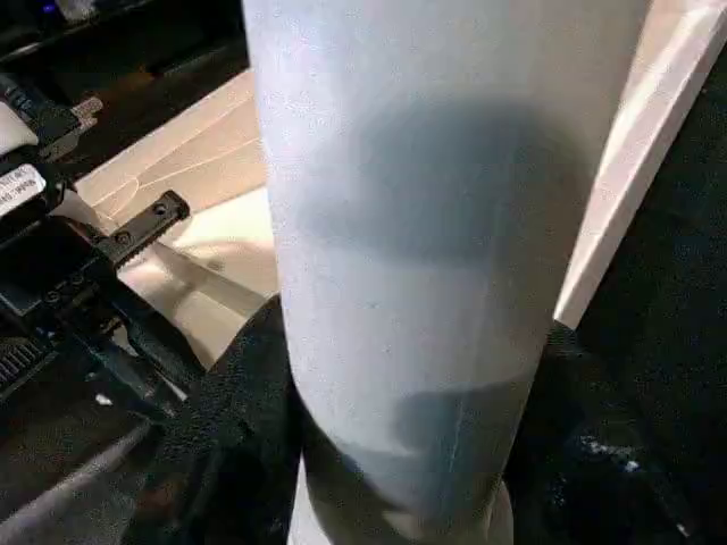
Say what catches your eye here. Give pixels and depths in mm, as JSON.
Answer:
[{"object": "tube", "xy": [433, 228], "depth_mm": 51}]

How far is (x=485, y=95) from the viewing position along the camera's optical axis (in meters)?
0.044

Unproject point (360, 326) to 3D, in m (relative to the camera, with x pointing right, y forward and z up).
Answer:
(0.000, 0.060, -0.007)

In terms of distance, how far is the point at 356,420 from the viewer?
2.69 inches

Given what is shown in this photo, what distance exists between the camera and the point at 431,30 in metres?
0.041

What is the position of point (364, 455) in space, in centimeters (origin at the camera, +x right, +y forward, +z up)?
(0.0, 7.1, -2.9)

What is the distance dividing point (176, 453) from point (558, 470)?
2.29 inches

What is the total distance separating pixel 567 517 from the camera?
0.069 meters

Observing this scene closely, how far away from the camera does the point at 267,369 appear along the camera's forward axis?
0.077 m

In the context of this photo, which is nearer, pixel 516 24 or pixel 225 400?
pixel 516 24

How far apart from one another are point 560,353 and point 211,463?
0.059 m

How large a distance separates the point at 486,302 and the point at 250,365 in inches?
1.66

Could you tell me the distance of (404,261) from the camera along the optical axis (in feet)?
0.176

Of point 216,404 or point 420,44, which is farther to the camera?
point 216,404

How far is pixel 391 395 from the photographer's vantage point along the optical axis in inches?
2.52

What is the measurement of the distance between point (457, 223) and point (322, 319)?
0.024 meters

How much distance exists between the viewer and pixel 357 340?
61 mm
